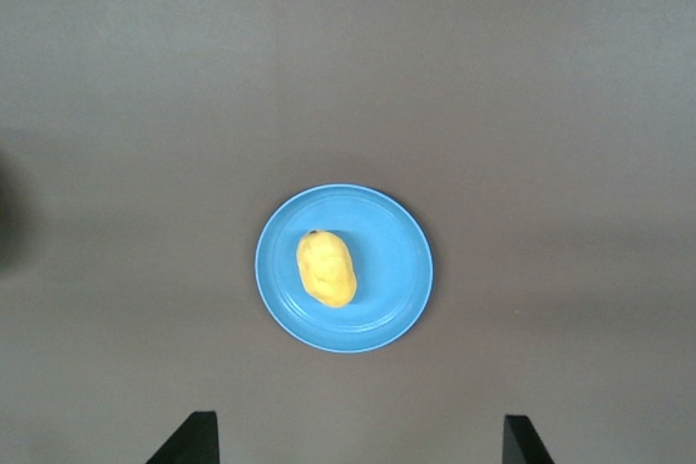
<question>Would a 13 centimeters slot accommodate the plate at (386, 241) widthwise? (yes/no)</question>
<answer>no</answer>
<question>Guess how far the plate at (386, 241) is from the lens.</question>
<answer>Depth: 54.4 centimeters.</answer>
